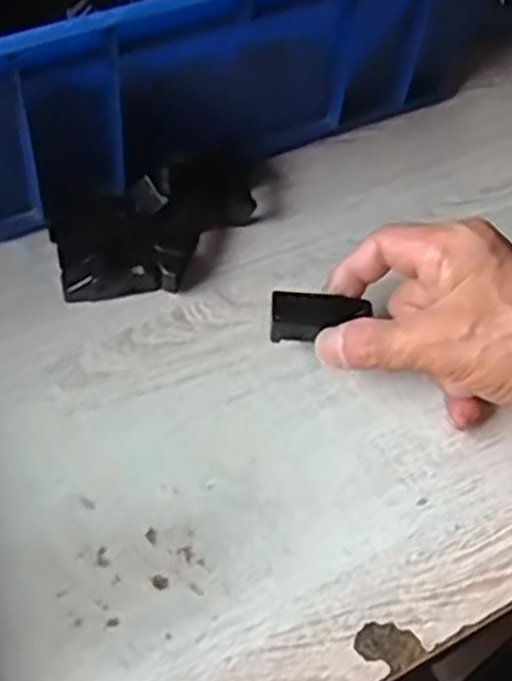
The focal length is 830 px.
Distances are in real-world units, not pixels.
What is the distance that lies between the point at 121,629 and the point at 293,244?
0.754 feet

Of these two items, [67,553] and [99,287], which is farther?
[99,287]

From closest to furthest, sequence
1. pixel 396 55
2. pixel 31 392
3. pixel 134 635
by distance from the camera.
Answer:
pixel 134 635
pixel 31 392
pixel 396 55

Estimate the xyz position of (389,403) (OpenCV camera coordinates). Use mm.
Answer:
(66, 31, 422)

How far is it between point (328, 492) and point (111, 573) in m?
0.105

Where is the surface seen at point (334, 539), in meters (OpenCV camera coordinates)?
(0.034, 0.088, 0.379)

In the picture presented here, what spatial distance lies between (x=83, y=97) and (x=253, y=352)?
0.156 metres

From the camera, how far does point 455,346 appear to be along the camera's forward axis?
37.0 cm

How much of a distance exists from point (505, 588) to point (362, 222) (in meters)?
0.220

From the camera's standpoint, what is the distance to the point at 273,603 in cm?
36.1

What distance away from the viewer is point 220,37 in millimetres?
428

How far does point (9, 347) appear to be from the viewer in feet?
1.368

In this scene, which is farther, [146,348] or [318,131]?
[318,131]

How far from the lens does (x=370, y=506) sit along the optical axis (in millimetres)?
391

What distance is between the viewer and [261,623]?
0.356m

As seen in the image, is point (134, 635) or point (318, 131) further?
point (318, 131)

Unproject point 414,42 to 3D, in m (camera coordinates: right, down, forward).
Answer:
(0.095, -0.179, 0.497)

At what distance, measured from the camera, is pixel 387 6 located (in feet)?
1.522

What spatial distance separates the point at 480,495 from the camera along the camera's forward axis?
398mm

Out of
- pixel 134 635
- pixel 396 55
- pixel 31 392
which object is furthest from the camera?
pixel 396 55

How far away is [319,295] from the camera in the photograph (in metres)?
0.422

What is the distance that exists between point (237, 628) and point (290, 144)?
29.5 centimetres

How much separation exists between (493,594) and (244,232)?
228 millimetres
